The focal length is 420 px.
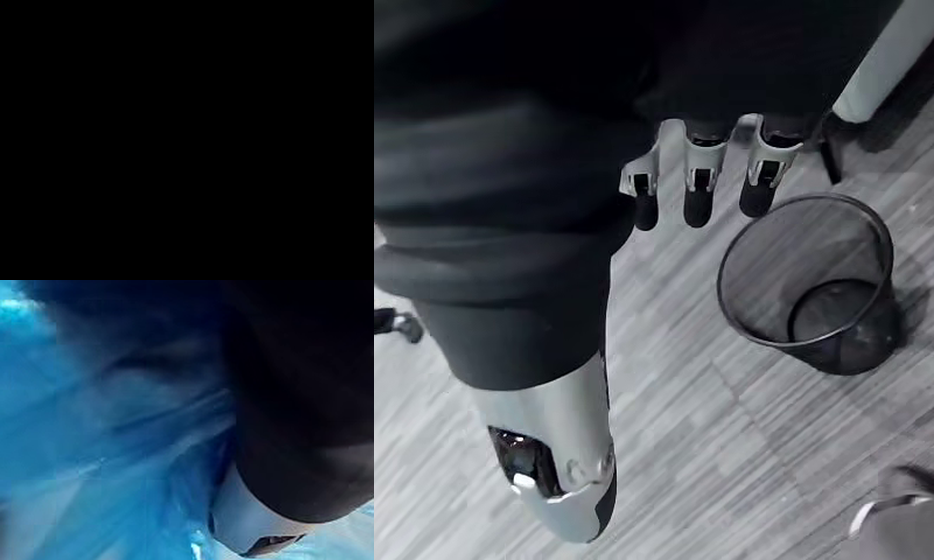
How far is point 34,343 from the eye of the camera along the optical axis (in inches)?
5.46

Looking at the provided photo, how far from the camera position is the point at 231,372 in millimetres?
92

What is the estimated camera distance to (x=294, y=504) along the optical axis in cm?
10.2

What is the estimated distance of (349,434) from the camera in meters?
0.08

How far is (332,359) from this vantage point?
68 millimetres

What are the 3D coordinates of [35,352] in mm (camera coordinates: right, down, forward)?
(-45, -20, 140)

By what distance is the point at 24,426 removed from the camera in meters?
0.16

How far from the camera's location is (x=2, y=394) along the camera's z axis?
0.15 meters

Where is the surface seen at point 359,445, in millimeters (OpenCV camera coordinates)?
(35, 5, 83)

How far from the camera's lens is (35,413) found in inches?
5.97

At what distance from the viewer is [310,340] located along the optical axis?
6.8cm

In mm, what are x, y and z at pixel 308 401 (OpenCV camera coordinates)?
(23, -3, 78)
